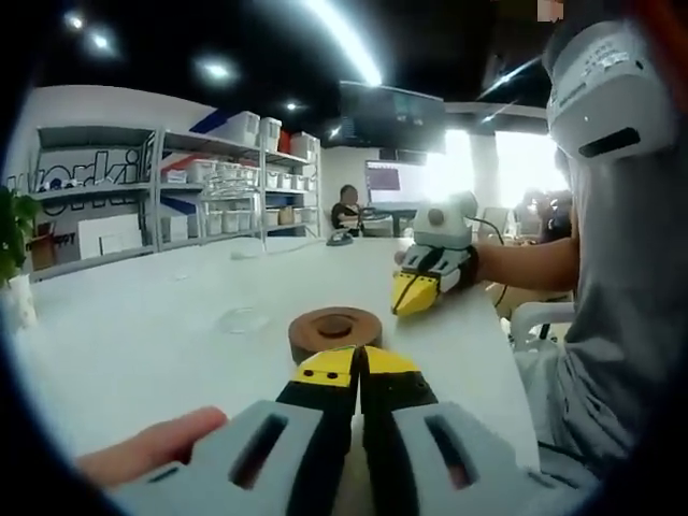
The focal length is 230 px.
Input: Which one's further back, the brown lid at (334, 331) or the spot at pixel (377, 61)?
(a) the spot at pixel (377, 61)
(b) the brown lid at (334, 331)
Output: a
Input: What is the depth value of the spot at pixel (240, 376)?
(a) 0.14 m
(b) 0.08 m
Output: a
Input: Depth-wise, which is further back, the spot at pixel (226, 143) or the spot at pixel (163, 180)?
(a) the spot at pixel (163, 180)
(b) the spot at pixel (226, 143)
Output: b
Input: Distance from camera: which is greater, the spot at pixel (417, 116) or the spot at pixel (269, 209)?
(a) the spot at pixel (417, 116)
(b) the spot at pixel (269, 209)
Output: b
